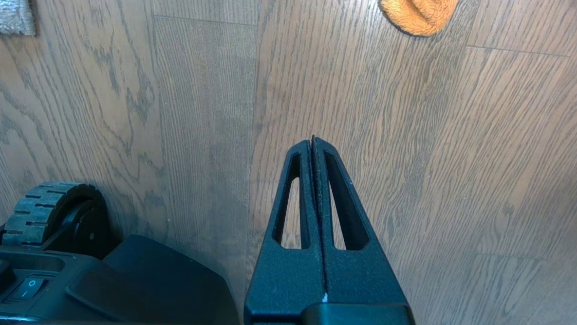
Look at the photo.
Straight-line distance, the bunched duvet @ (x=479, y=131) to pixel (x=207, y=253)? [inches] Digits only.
Can't see any bunched duvet
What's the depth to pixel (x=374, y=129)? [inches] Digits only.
17
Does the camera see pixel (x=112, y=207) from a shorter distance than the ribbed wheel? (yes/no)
No
